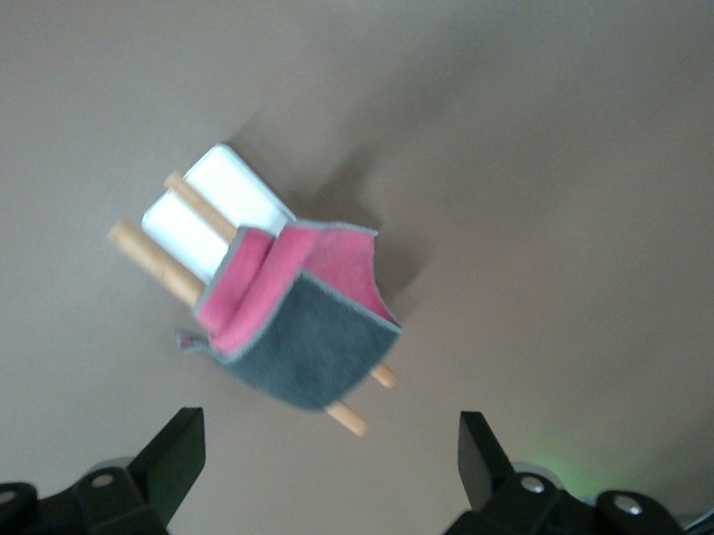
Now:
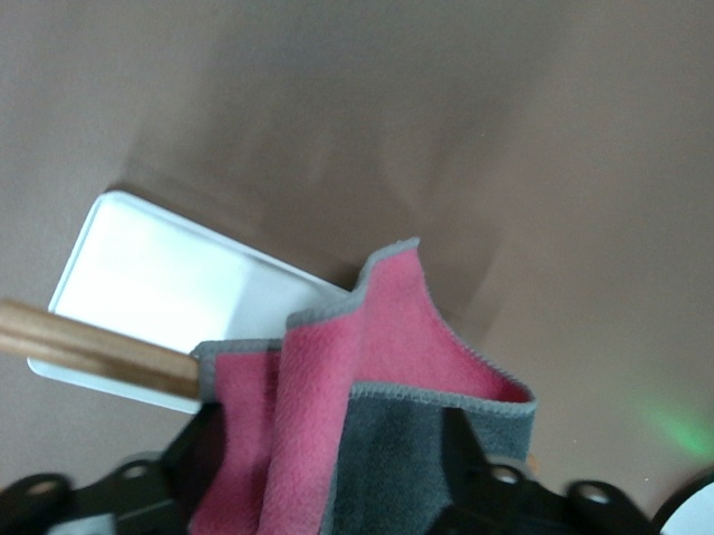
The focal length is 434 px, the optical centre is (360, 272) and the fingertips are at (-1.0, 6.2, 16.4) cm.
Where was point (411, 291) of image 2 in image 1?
[360, 256]
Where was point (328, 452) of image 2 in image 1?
[284, 285]
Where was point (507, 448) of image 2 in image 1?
[373, 341]
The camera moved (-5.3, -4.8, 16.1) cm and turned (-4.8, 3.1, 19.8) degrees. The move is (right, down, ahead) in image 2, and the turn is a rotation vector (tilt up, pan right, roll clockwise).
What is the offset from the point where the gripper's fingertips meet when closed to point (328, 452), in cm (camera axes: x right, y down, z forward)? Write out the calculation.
Same point in image 1: (284, 285)
Lens distortion: small
With the camera's turn undone = (284, 285) rotated by (4.8, -3.1, -19.8) degrees = (263, 279)
Parallax in y = 279 - 452 = -173 px
Pixels from centre = 279 - 272 = 7 px
Depth = (focal length · move down - pixels from centre · move ahead) / parallax = (434 · (-4.8) - 7 · 16.1) / (-173) = (-2083.2 - 112.7) / (-173) = -2195.9 / (-173) = 12.7 cm
Right of the camera = (x - centre x) · depth / focal length = (328 - 360) · 12.7 / 434 = -0.9 cm
Down from the camera = (y - centre y) · depth / focal length = (452 - 272) · 12.7 / 434 = 5.3 cm
From the fingertips = (right, down, depth) - fingertips = (-0.9, 5.3, 12.7) - (-1.0, 6.2, 16.4) = (0.1, -0.9, -3.7) cm
Between the fingers? maybe
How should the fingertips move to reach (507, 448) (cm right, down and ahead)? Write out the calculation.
Same point in image 1: (373, 341)
Lens distortion: small
With the camera's turn undone = (373, 341) rotated by (4.8, -3.1, -19.8) degrees = (366, 300)
Parallax in y = 300 - 448 = -148 px
Pixels from centre = 300 - 272 = 28 px
Depth = (focal length · move down - pixels from centre · move ahead) / parallax = (434 · (-4.8) - 28 · 16.1) / (-148) = (-2083.2 - 450.8) / (-148) = -2534 / (-148) = 17.1 cm
Right of the camera = (x - centre x) · depth / focal length = (507 - 360) · 17.1 / 434 = 5.8 cm
Down from the camera = (y - centre y) · depth / focal length = (448 - 272) · 17.1 / 434 = 6.9 cm
From the fingertips = (right, down, depth) - fingertips = (5.8, 6.9, 17.1) - (-1.0, 6.2, 16.4) = (6.8, 0.7, 0.7) cm
Between the fingers? no
